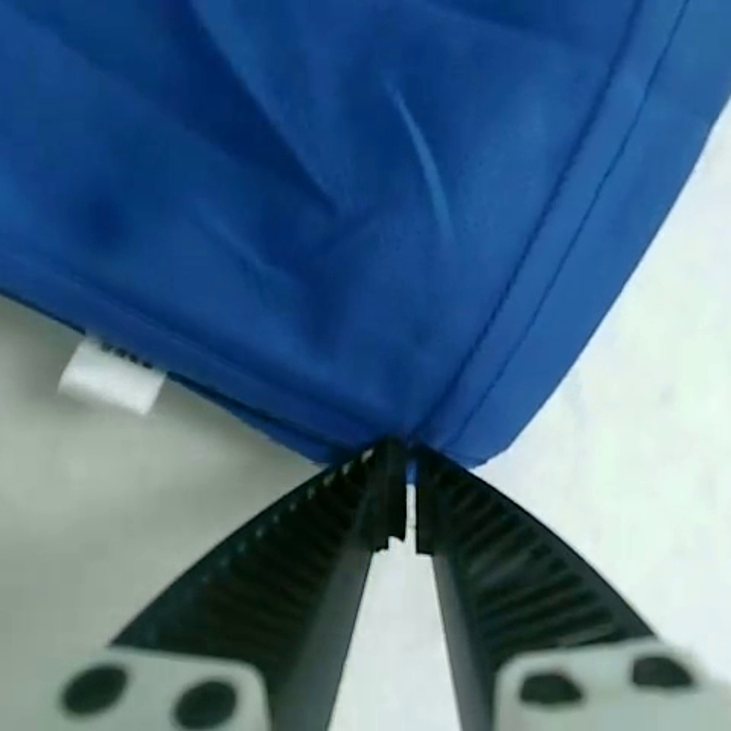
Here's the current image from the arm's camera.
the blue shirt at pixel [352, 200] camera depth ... 0.13 m
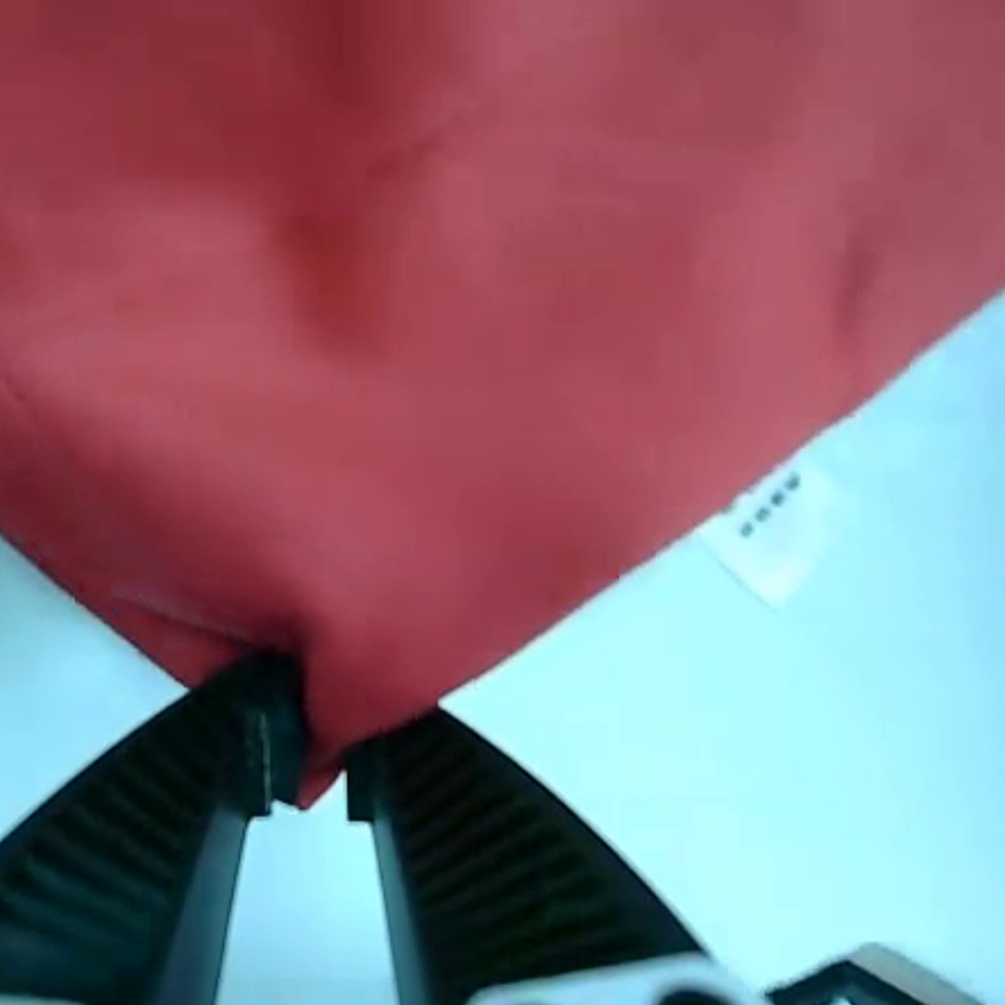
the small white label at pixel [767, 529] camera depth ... 0.15 m
